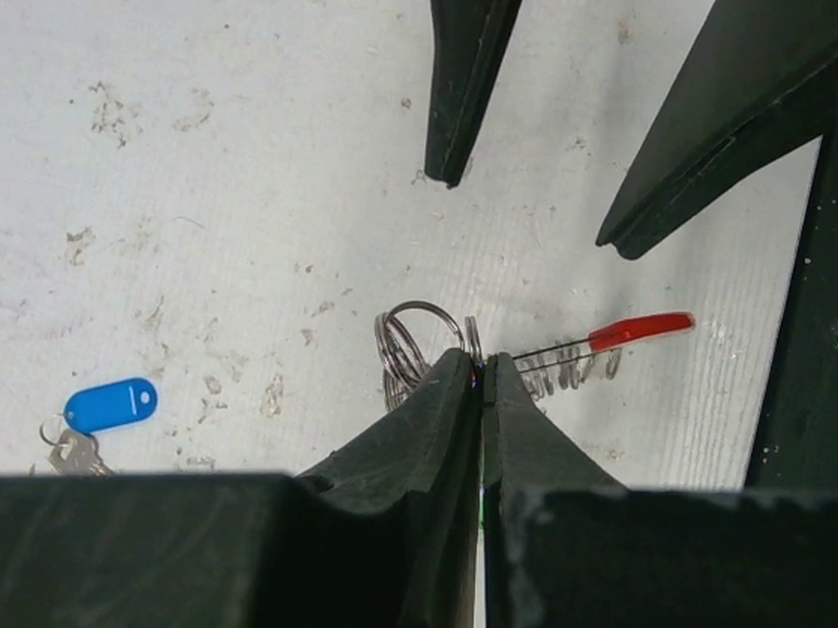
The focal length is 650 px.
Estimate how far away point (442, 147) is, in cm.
13.2
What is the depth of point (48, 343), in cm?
33.5
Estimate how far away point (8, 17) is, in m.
0.345
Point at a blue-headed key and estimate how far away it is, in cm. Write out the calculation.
Pixel: (120, 402)
Opposite edges: (65, 417), (156, 393)
Apparent span = √((156 − 65)² + (417 − 393)²) = 94 px
Real span ≈ 4.9 cm
Distance = focal length × real span / apparent span = 650 × 4.9 / 94 = 33.9 cm
